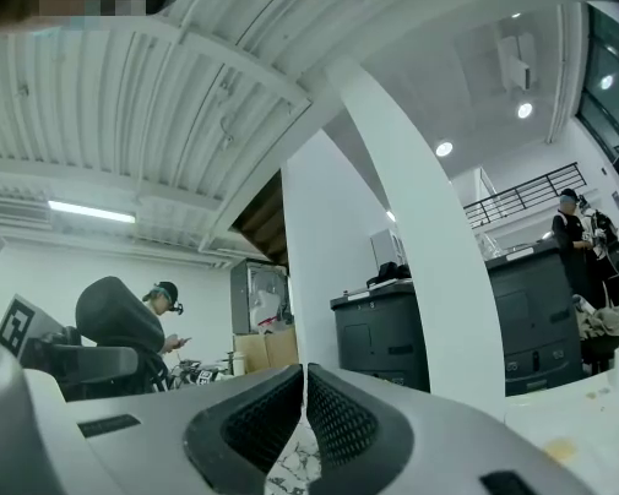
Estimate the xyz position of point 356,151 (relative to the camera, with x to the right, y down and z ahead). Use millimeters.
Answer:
(1171, -2459, 4447)

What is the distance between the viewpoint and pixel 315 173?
194.6cm

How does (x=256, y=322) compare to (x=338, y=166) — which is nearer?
(x=256, y=322)

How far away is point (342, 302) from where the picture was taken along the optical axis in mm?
976

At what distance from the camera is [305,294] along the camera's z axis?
1206mm

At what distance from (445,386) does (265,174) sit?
1964 mm

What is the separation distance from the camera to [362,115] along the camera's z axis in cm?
78.8

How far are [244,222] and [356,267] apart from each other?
5.478 ft

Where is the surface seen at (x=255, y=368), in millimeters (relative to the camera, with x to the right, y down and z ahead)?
(-371, 817, 1073)

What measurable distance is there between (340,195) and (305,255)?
1.134m

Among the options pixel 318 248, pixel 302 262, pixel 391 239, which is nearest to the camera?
pixel 302 262

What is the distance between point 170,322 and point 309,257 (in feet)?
9.615

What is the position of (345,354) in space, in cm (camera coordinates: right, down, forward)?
(20.5, 60.3, 93.0)

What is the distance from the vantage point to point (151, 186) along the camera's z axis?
1.720 m

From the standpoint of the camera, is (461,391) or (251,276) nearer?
(461,391)

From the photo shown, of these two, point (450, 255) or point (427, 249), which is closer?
point (450, 255)

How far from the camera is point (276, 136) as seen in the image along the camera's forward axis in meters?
1.425

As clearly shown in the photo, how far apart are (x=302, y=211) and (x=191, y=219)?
2009 mm

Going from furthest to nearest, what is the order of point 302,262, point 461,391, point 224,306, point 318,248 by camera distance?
point 224,306
point 318,248
point 302,262
point 461,391

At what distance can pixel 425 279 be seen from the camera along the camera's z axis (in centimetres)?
48.2

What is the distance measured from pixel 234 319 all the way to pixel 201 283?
1.741 metres

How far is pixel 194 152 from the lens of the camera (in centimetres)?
161.3

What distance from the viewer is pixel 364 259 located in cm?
200.2
